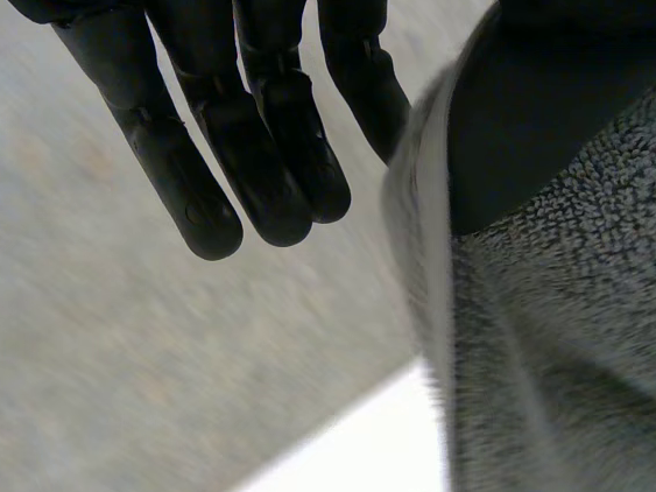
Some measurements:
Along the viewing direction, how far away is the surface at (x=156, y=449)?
Around 0.506m.
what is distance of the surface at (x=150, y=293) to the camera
Around 0.517m.
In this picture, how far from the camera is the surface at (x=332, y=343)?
Around 0.580m.
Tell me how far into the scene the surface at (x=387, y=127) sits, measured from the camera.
Around 0.149m.
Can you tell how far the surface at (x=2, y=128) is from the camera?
Around 0.485m.
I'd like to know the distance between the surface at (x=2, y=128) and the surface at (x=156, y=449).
Around 0.382m.
